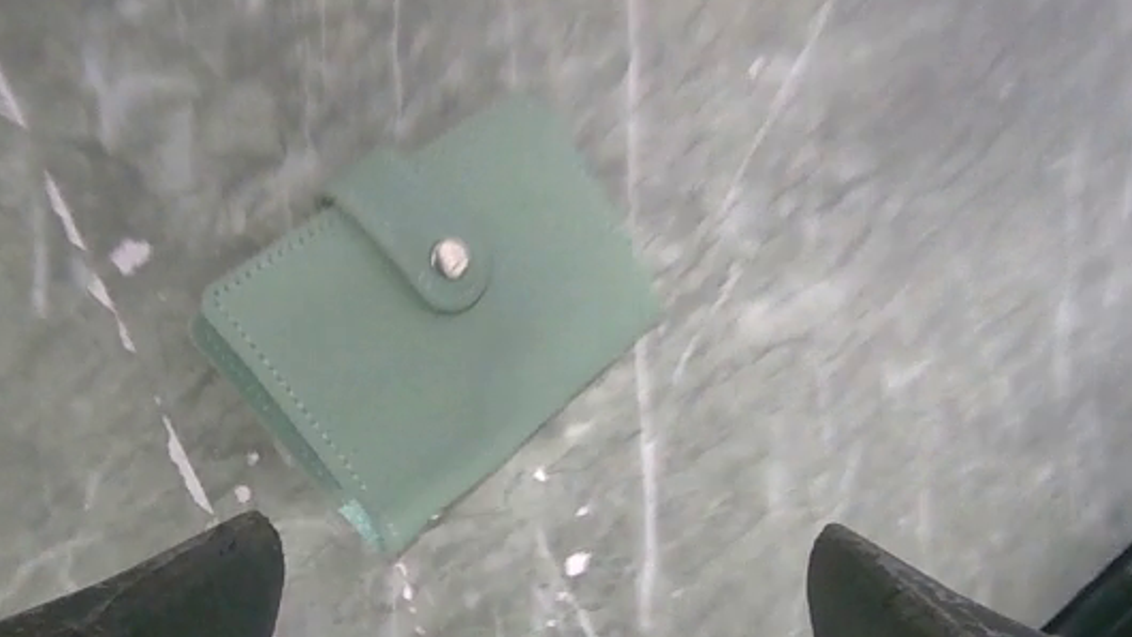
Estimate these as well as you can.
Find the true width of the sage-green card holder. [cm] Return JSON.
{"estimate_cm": 8.2}
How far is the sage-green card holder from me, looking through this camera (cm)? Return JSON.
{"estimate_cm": 24.1}
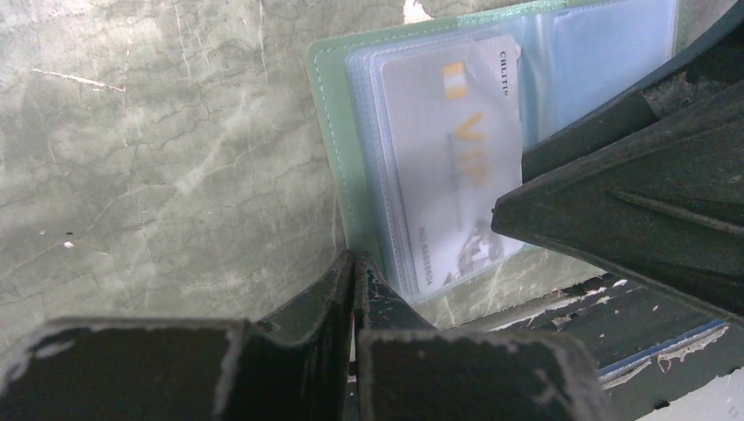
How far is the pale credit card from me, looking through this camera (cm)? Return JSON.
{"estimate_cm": 12.4}
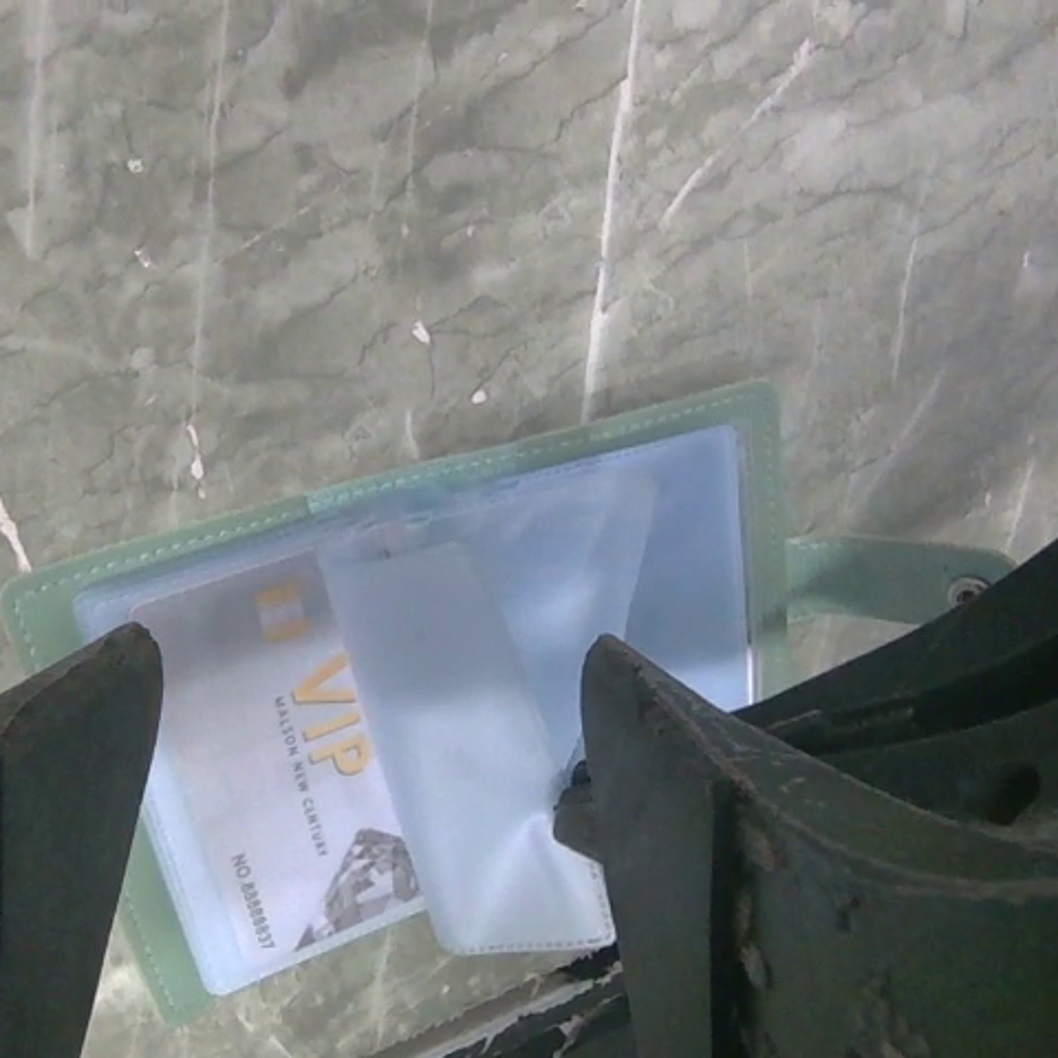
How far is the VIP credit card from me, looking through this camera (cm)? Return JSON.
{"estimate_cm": 19.6}
